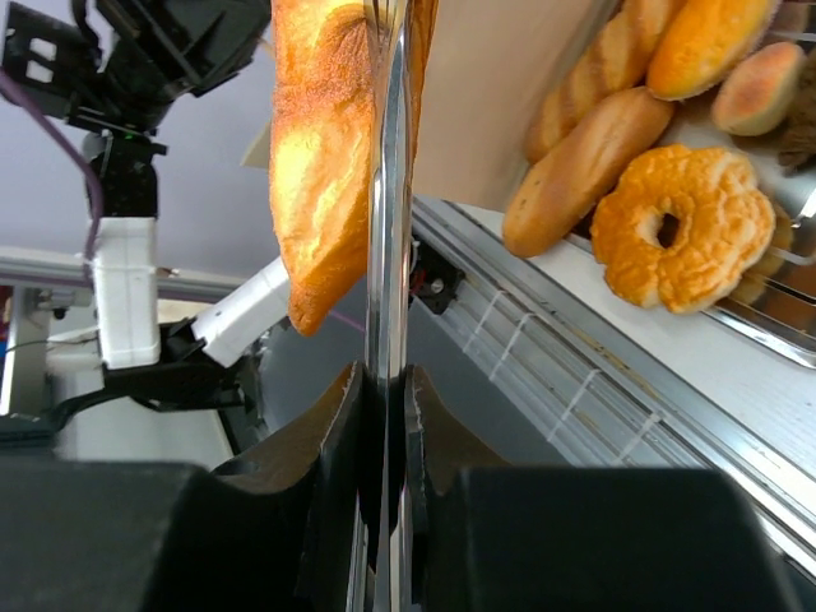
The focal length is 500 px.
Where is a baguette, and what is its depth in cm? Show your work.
Position in the image: (562, 188)
Edge pixels: (559, 146), (605, 192)
Apparent size = sqrt((605 - 559)^2 + (192 - 146)^2) = 65 px
Real size: about 6.3 cm
Depth = focal length * real size / apparent size = 500 * 6.3 / 65 = 48.5 cm
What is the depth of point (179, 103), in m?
0.73
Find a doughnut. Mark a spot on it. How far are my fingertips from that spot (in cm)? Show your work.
Where the fingertips would meet: at (387, 369), depth: about 14.9 cm
Doughnut: at (704, 188), depth: about 38.8 cm
Ahead = object depth - fingertip depth = 38.8 - 14.9 = 23.9 cm
Right of the fingertips: about 23.9 cm
Down from the fingertips: about -11.5 cm
Total distance = sqrt(ahead^2 + right^2 + down^2) = sqrt(23.9^2 + 23.9^2 + (-11.5)^2) = 35.7 cm
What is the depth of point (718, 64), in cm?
38.7
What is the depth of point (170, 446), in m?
2.60
